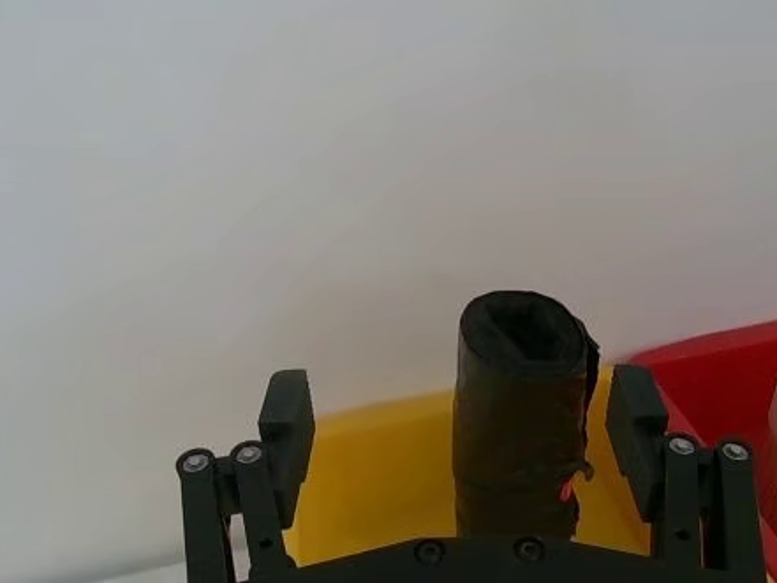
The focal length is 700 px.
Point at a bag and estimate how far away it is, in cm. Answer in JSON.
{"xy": [524, 418], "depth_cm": 23.1}
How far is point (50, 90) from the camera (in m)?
0.226
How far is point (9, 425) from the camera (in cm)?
30.2
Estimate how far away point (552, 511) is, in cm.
26.9
